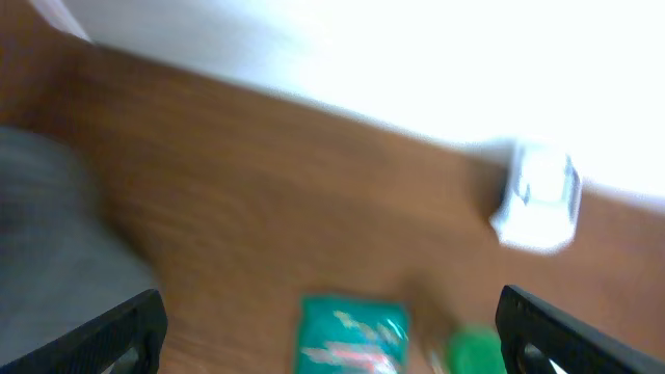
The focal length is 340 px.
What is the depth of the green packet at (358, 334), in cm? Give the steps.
True size ≈ 13.7 cm
Edges: (299, 334), (406, 334)
Size in the image = 406 − 299 = 107 px
Distance = focal length × true size / size in the image = 340 × 13.7 / 107 = 43.5 cm
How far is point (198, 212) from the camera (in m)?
0.496
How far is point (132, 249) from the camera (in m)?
0.464
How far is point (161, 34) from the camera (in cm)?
54.3
